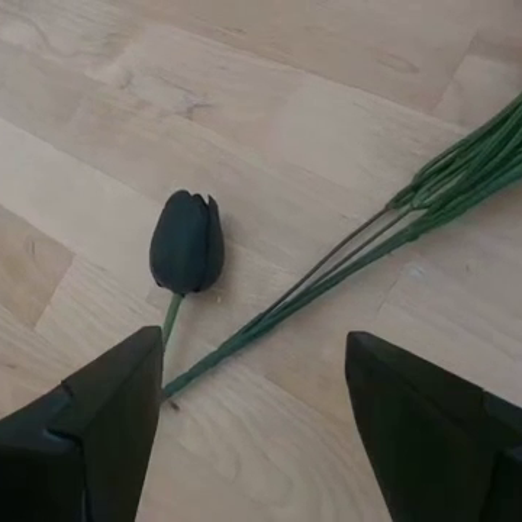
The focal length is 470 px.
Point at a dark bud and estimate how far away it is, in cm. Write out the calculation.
Location: (186, 239)
Edge pixels: (187, 192), (187, 293)
Apparent size = 293 − 192 = 101 px
Actual size ≈ 4.5 cm
Depth = focal length × actual size / apparent size = 470 × 4.5 / 101 = 20.9 cm
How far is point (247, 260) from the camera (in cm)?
22.6
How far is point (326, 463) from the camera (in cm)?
19.7
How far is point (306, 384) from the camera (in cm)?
20.6
